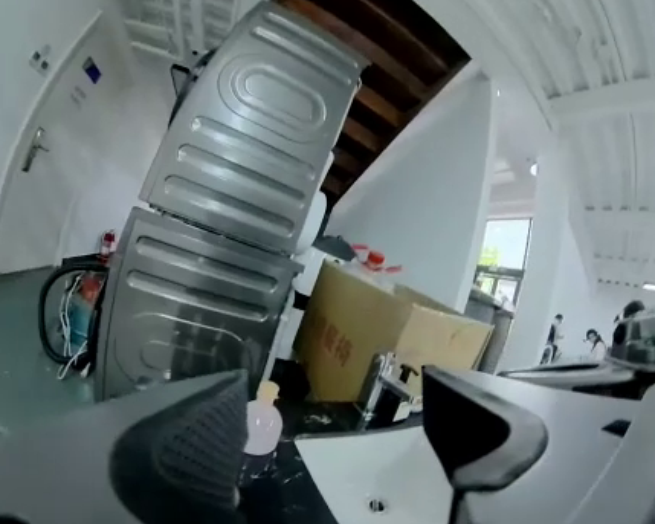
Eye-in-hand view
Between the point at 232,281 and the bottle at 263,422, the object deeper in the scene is the point at 232,281.
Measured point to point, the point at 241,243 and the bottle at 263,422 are 46.7 cm apart.
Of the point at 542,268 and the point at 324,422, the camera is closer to the point at 324,422.
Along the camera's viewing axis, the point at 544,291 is 123.2 cm out.
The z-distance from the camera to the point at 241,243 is 63.4 cm.
